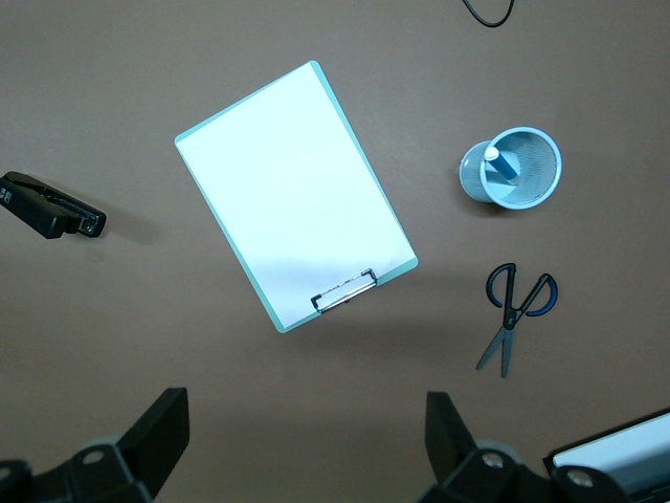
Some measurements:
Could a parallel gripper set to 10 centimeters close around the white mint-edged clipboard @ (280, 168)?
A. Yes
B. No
B
